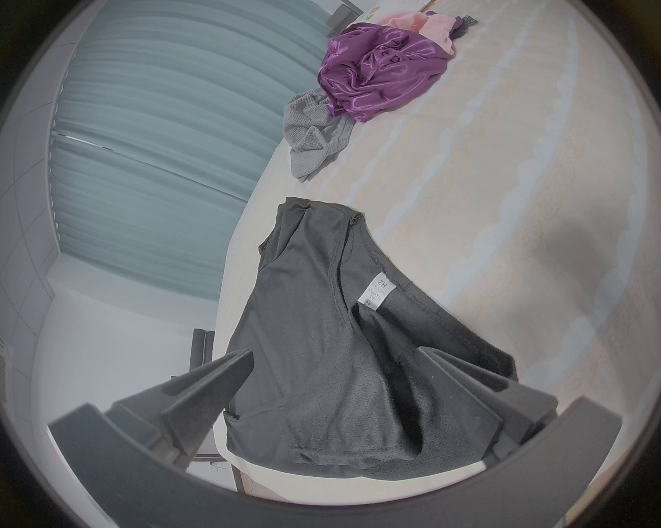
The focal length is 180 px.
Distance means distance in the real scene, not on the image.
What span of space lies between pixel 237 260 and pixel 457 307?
838 millimetres

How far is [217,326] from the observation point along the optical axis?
0.857 meters

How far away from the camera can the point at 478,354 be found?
7.1 cm

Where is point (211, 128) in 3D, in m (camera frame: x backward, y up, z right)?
(-0.990, 1.033, -0.899)

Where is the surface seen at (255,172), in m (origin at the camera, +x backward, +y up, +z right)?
(-1.338, 0.776, -0.623)

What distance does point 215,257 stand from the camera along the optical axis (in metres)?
1.831

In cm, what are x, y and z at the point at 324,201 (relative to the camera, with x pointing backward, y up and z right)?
(-25.4, 9.2, -0.7)

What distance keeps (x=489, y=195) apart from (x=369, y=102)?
21.0 cm

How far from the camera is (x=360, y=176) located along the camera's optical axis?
0.674 ft

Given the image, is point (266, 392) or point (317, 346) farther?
point (266, 392)

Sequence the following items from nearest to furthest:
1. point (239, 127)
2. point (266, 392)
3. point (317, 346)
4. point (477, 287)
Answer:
point (477, 287), point (317, 346), point (266, 392), point (239, 127)

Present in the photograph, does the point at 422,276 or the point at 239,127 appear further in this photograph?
the point at 239,127

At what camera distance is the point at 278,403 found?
0.189 metres

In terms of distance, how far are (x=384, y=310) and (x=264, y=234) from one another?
1.391 ft

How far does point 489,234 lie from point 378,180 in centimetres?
12.6

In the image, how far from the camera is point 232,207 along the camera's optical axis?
1494 mm

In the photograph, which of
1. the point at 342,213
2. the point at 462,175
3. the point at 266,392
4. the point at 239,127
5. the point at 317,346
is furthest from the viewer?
the point at 239,127

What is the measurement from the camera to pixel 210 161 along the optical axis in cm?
116.1

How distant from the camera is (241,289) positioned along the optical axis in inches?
20.90

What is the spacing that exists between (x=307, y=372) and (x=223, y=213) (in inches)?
69.18

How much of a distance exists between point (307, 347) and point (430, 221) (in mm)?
174

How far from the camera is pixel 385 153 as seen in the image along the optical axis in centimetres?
18.1

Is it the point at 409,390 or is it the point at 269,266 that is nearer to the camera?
the point at 409,390
